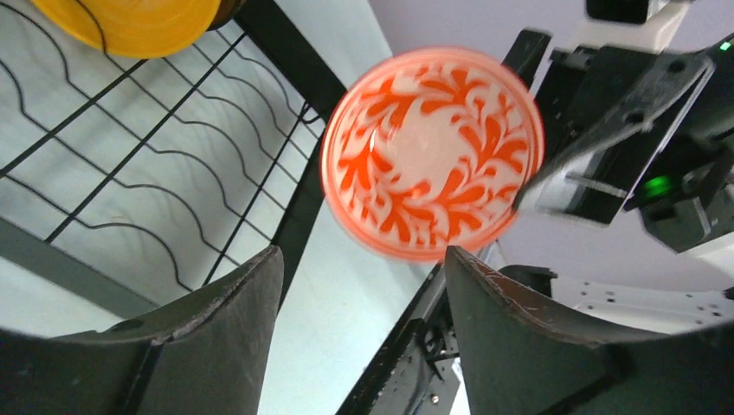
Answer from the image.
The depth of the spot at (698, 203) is 28.2 centimetres.
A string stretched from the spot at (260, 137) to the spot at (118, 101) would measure 11.5 centimetres.
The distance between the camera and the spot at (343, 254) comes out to 42.2 centimetres.
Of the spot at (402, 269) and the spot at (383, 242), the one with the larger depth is the spot at (402, 269).
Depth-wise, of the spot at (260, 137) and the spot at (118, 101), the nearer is the spot at (118, 101).
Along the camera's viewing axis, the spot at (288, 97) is 38.9 centimetres out.
